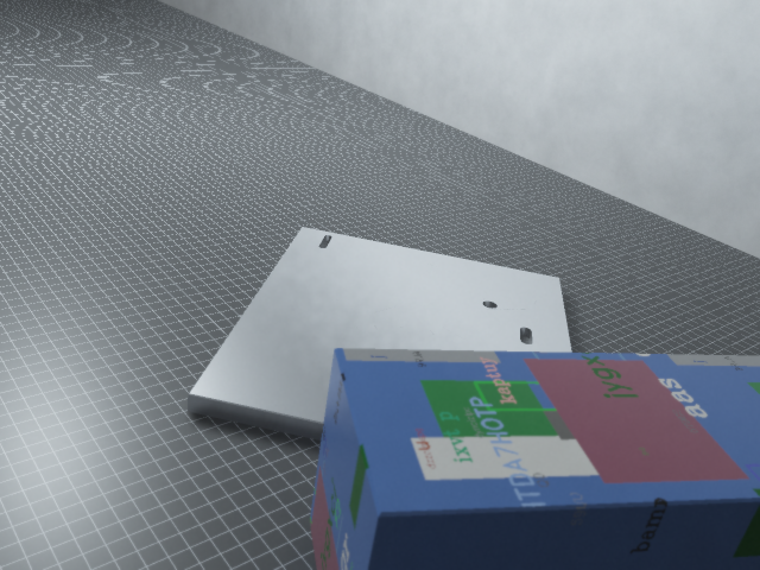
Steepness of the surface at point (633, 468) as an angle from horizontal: 0 degrees
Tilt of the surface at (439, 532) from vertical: 0 degrees
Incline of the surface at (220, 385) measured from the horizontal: 0 degrees
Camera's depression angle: 27 degrees
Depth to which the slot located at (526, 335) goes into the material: 0.6 cm
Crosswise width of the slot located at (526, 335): 0.7 cm
